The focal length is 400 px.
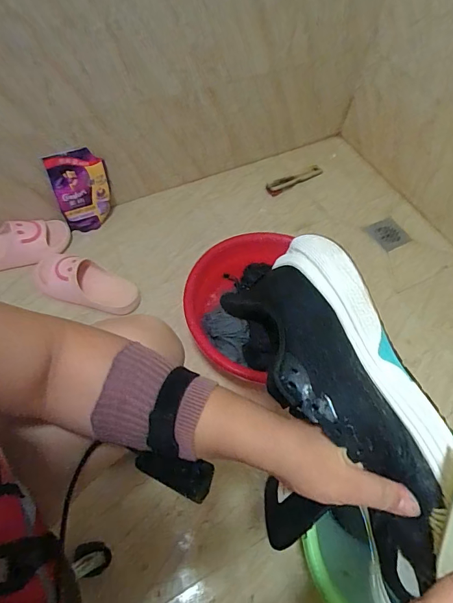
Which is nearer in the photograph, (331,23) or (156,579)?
(156,579)

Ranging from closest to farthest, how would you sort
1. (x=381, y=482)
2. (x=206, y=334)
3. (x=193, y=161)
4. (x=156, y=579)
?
(x=381, y=482) → (x=156, y=579) → (x=206, y=334) → (x=193, y=161)

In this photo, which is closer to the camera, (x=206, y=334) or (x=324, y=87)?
(x=206, y=334)

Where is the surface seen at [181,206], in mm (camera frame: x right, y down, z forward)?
(-127, -267, 1114)

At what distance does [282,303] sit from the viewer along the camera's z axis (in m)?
0.350

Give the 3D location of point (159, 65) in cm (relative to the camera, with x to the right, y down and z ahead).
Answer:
(-14.7, -52.2, 87.5)

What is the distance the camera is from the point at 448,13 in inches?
35.17

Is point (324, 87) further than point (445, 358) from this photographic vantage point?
Yes

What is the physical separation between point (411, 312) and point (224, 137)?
0.680 metres

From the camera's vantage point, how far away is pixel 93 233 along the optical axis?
3.363ft

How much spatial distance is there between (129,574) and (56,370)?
0.534 metres

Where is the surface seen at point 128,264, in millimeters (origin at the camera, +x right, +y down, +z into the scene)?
(-250, -93, 1008)

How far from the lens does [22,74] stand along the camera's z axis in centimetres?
75.4

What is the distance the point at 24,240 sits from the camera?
0.954m

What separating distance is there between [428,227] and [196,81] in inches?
29.40

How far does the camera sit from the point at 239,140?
113.6 centimetres

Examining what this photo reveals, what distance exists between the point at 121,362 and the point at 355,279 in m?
0.214

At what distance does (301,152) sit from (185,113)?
1.515ft

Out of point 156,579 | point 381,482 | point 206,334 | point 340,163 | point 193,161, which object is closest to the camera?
point 381,482

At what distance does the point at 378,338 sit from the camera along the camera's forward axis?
1.121ft

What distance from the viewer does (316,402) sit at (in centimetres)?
29.7

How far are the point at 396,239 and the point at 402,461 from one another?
0.940 metres

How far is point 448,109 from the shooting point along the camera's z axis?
0.987 metres
